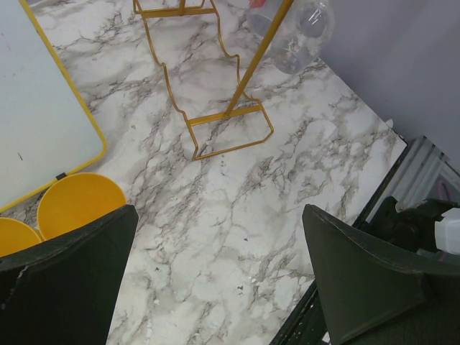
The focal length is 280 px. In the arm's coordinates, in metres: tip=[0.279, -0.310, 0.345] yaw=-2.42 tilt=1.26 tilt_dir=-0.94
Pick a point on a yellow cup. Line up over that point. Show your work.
Yellow cup: at (18, 236)
Spot straight below the gripper: (169, 261)
Offset right in the image ~ -0.166 m
Offset up in the image ~ 0.011 m
Image right, in the arm's axes = (cos(yaw), sin(yaw)) = (cos(-2.42), sin(-2.42)) = (-0.751, -0.661)
Image up, in the arm's axes = (-sin(yaw), cos(yaw)) = (0.661, -0.751)
Move = offset right * image right + offset up * image up = -0.166 * (-0.751, -0.661) + 0.011 * (0.661, -0.751) = (0.132, 0.101) m
Target = tip + move = (0.279, -0.310) + (0.132, 0.101) = (0.411, -0.209) m
Length of the move = sqrt(0.132**2 + 0.101**2) = 0.166 m
Lined up to begin with (within 0.02 m)? 0.166 >= 0.02, so no
